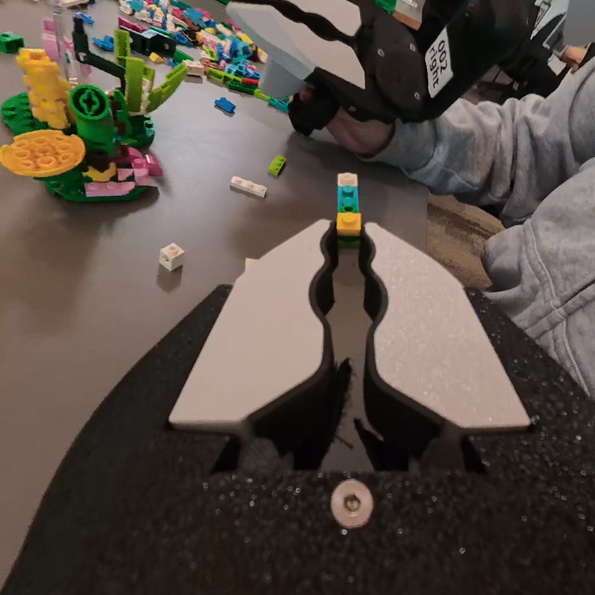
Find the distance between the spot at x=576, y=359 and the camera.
It's 0.186 metres away.
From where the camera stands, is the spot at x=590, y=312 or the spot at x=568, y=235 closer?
The spot at x=590, y=312.
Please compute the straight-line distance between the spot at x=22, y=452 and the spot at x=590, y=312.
Best guess: 0.261 metres.
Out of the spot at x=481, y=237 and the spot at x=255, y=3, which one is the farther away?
My answer is the spot at x=481, y=237.
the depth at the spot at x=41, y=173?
I'd say 0.171 metres.
